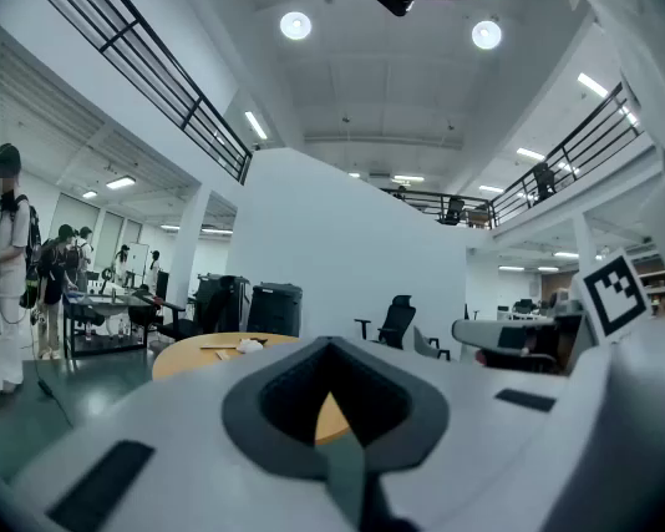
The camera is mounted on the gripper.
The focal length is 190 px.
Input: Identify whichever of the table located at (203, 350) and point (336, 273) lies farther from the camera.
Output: Point (336, 273)
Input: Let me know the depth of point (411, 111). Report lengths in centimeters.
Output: About 418.8 centimeters
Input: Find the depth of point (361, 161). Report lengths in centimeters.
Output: About 667.2 centimeters
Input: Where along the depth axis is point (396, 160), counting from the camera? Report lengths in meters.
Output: About 6.263 meters
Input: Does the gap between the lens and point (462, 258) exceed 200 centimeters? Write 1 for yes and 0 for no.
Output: 1
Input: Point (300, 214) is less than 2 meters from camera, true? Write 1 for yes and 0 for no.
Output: 0
